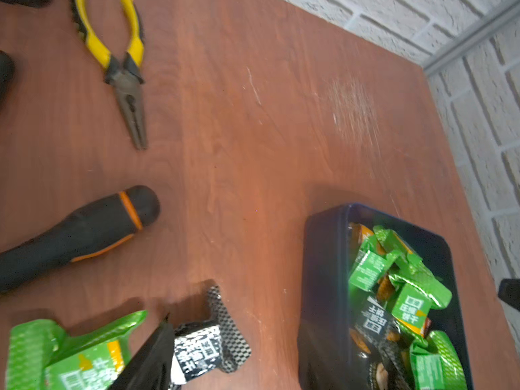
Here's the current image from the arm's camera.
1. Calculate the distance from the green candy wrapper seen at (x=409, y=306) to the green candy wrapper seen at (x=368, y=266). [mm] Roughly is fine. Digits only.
59
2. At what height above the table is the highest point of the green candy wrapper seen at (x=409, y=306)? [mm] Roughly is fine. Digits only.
52
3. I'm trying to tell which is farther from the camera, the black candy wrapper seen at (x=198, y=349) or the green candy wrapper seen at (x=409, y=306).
green candy wrapper
